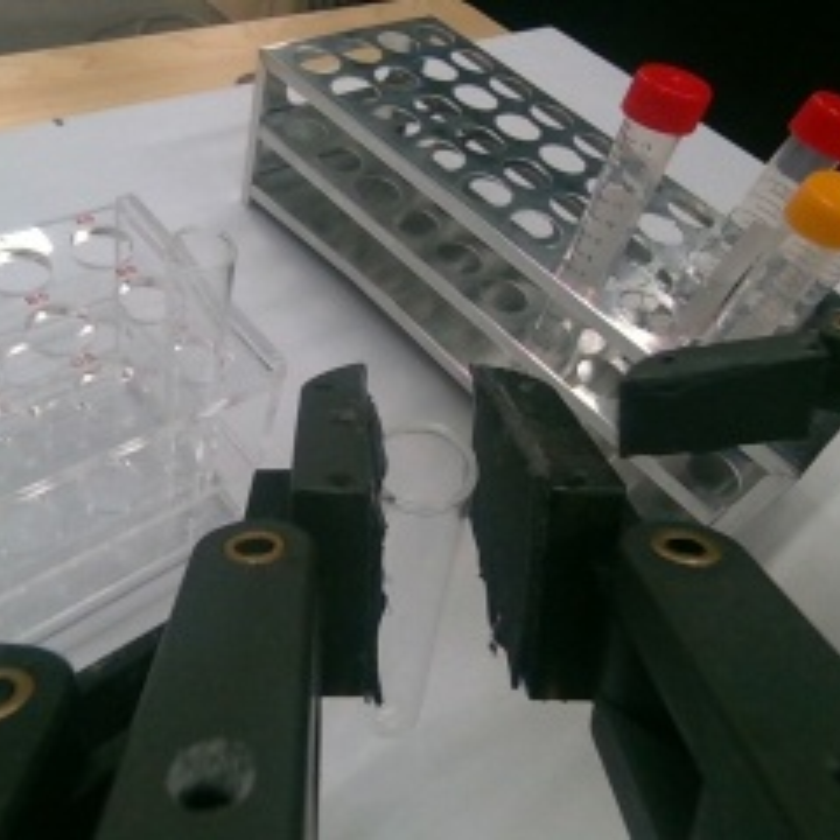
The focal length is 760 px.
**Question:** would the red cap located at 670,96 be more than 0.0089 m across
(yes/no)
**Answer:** Yes.

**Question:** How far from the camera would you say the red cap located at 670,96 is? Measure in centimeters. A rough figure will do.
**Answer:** The camera is 20 cm from the red cap located at 670,96.

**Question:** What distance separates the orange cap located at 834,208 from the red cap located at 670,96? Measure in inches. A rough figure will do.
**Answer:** About 2 in, straight-line.

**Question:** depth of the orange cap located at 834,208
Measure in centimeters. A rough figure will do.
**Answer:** Roughly 20 cm from the viewpoint.

